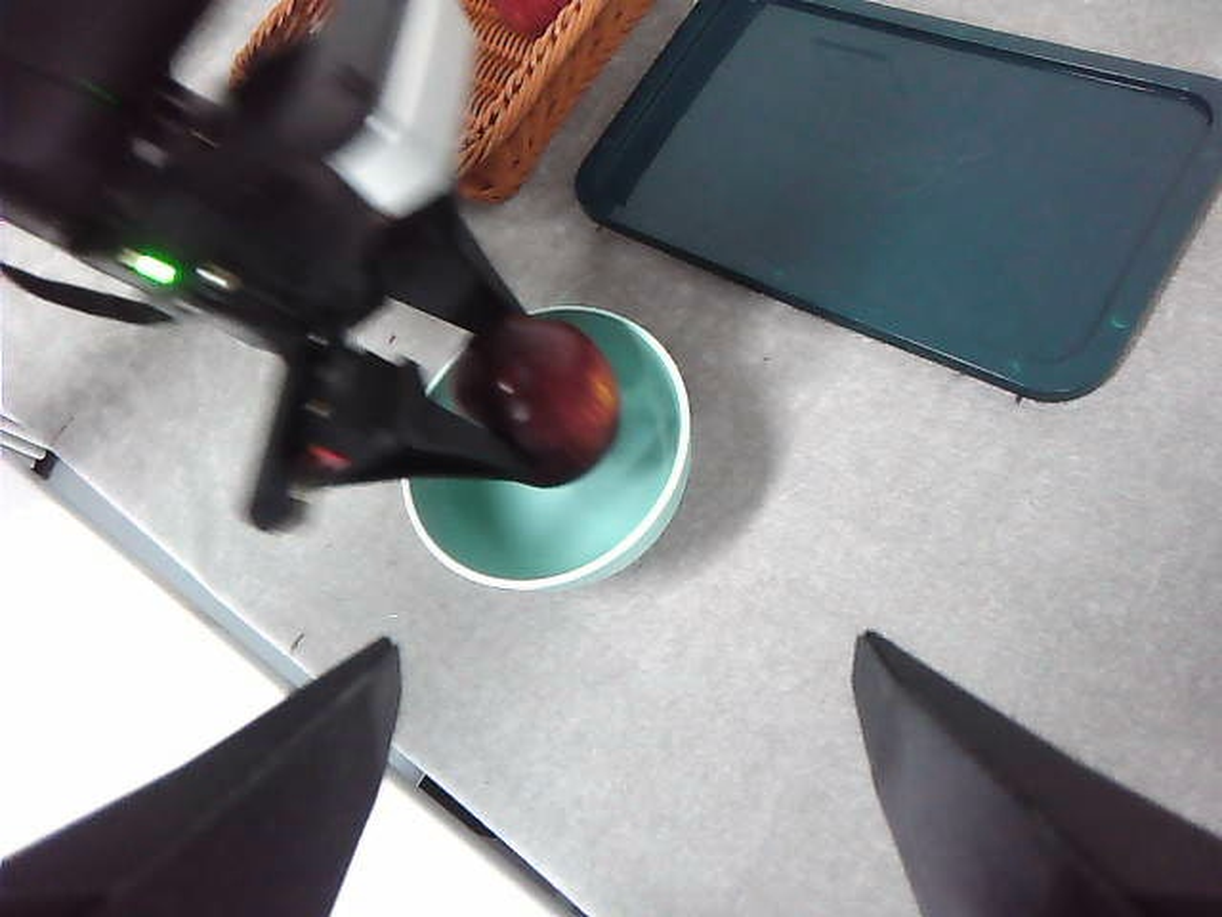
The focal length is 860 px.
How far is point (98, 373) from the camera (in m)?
0.51
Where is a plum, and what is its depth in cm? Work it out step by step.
Position in the image: (541, 398)
Edges: (486, 332), (605, 451)
Size in pixels = sqrt((605 - 486)**2 + (451 - 332)**2) = 168 px
Real size ~ 5.8 cm
Depth = focal length * real size / size in pixels = 860 * 5.8 / 168 = 29.7 cm
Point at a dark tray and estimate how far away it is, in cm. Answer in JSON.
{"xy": [917, 182], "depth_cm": 39.1}
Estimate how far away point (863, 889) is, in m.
0.29
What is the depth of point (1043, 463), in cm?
33.1
